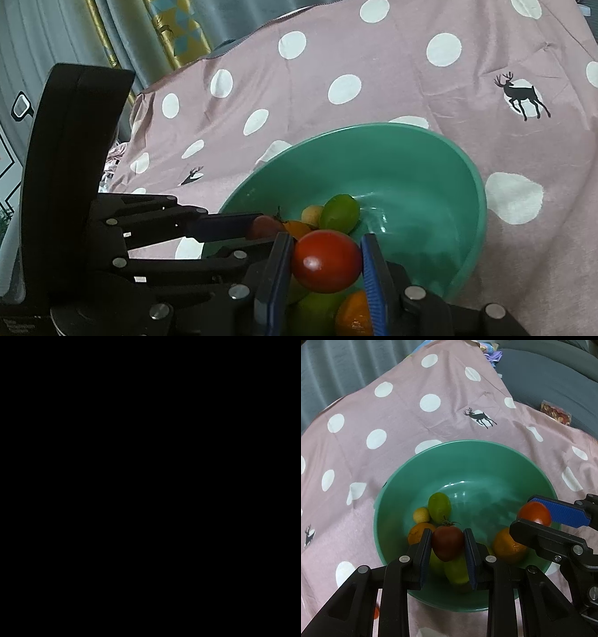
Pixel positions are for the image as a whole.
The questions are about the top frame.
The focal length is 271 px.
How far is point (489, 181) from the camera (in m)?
0.241
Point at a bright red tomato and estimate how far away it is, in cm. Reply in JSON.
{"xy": [325, 260], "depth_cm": 10.3}
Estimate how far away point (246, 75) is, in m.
0.589
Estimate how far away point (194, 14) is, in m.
0.882
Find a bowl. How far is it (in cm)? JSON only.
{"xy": [416, 176], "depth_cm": 23.0}
